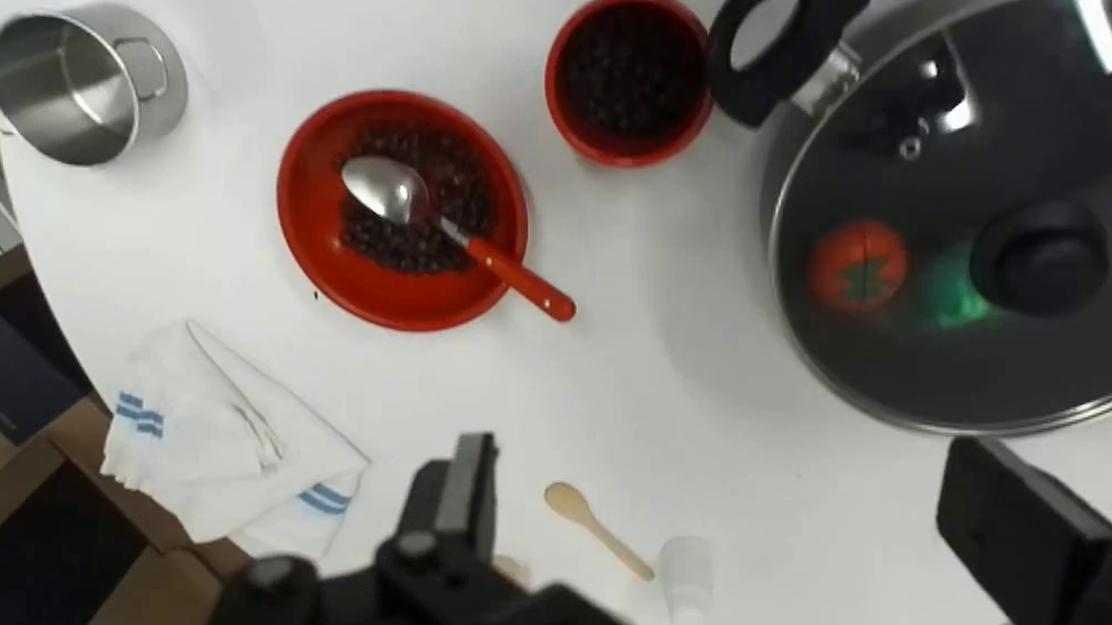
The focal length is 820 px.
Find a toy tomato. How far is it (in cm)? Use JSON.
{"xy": [859, 253], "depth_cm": 50.6}
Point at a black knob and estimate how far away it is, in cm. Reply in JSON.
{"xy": [1037, 253], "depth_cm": 38.7}
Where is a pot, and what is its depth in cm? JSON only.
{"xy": [87, 80], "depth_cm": 54.2}
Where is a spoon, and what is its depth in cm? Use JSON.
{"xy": [384, 181], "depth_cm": 54.2}
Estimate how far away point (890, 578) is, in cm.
68.6
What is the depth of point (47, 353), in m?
0.93
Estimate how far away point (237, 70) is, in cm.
54.1
